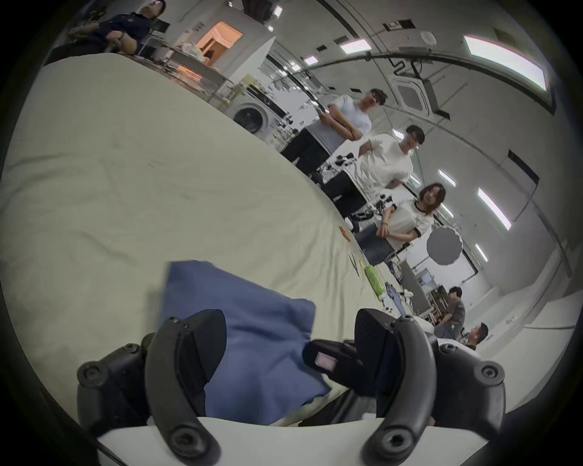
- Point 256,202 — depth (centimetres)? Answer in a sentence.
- In camera coordinates, point 256,202 has a depth of 41.2 centimetres.
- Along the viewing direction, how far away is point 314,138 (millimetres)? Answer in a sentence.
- Point 314,138 sits 1463 millimetres from the camera.
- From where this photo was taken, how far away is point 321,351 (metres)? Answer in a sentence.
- In camera coordinates, point 321,351 has a depth of 0.169 metres.
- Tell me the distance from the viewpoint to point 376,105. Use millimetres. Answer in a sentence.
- The range from the camera to point 376,105 is 1234 millimetres.
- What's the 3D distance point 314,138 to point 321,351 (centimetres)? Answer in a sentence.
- The vector from point 314,138 to point 321,351 has a length of 166.6 centimetres.
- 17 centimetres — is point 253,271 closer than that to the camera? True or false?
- False.
